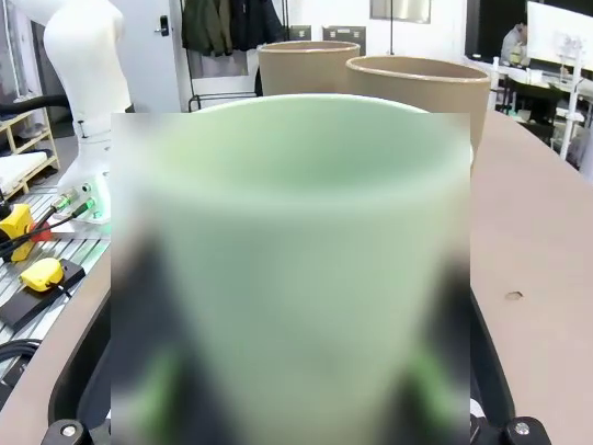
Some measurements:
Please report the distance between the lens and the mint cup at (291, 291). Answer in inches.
3.3 in
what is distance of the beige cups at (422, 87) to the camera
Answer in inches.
7.2 in
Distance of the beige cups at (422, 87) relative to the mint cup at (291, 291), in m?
0.141 m
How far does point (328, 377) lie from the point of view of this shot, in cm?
8.3 cm
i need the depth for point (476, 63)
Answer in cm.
272.9 cm
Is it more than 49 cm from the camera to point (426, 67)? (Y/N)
N
